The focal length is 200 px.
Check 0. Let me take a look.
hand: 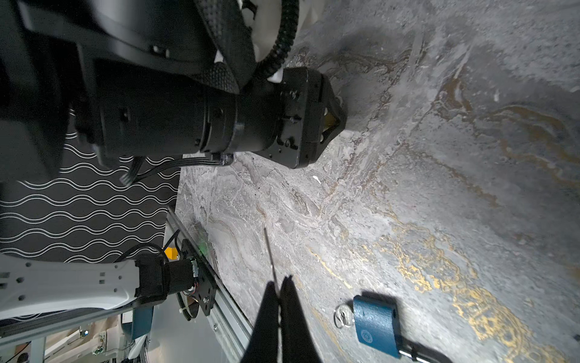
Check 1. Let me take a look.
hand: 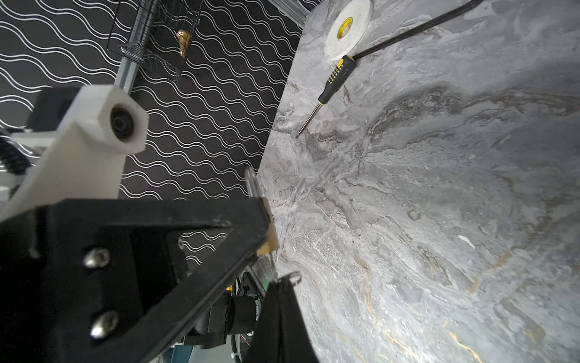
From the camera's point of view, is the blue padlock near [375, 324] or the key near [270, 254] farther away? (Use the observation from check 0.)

The key.

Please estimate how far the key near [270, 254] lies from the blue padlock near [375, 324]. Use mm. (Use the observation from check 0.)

159 mm.

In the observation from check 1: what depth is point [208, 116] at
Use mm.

609 mm.

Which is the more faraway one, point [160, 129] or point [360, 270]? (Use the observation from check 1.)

Point [160, 129].

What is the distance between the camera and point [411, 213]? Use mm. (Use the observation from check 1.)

238 mm.

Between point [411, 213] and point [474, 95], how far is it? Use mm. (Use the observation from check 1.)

135 mm.

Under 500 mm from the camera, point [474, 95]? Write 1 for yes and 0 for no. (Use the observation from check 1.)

1

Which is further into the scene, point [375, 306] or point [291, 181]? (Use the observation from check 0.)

Point [291, 181].

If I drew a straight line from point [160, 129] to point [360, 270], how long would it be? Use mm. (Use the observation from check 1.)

571 mm.

